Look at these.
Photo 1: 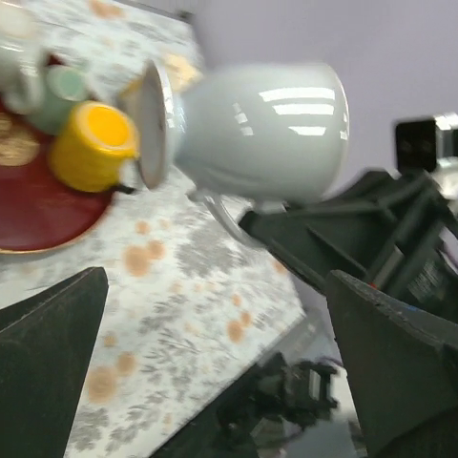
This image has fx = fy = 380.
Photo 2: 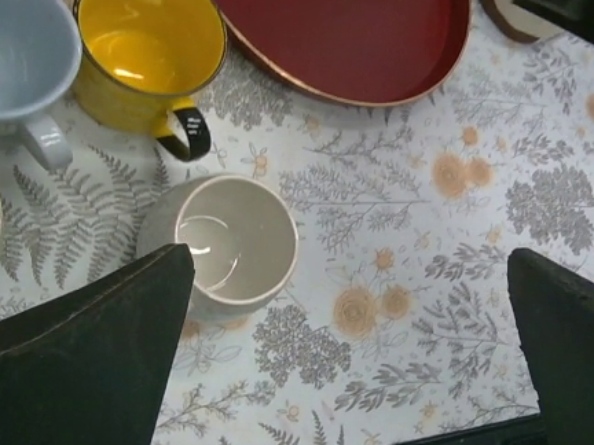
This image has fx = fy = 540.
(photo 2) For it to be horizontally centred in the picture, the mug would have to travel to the right.
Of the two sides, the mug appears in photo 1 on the left.
